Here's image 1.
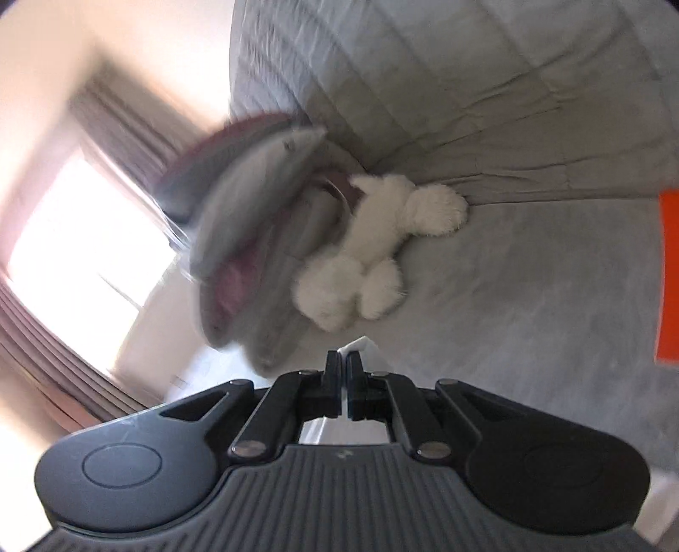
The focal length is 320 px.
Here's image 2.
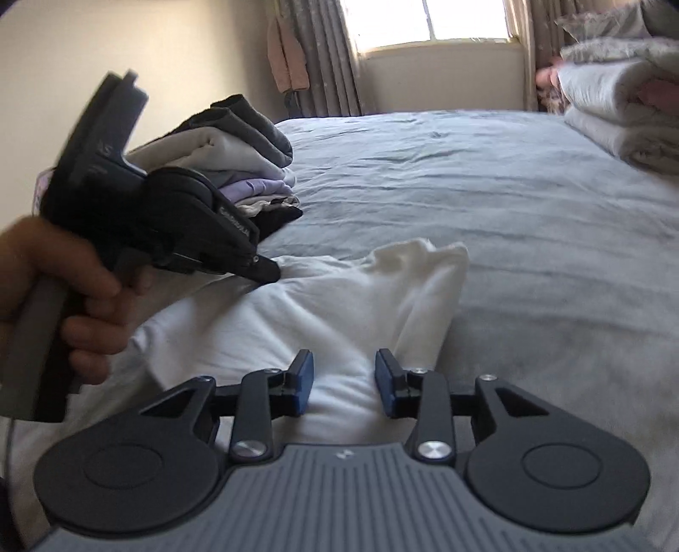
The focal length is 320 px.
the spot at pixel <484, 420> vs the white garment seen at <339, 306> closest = the spot at pixel <484, 420>
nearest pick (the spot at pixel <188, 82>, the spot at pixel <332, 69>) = the spot at pixel <188, 82>
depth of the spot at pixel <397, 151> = 61.9 centimetres
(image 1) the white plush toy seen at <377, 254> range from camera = 48.4 centimetres
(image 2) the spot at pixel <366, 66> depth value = 211.1 centimetres
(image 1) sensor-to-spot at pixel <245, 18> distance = 55.4 centimetres
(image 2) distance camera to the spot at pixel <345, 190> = 43.9 centimetres
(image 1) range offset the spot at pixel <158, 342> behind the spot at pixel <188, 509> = 217.9 centimetres
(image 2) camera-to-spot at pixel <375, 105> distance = 229.3 centimetres
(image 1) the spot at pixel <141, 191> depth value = 194.7 centimetres
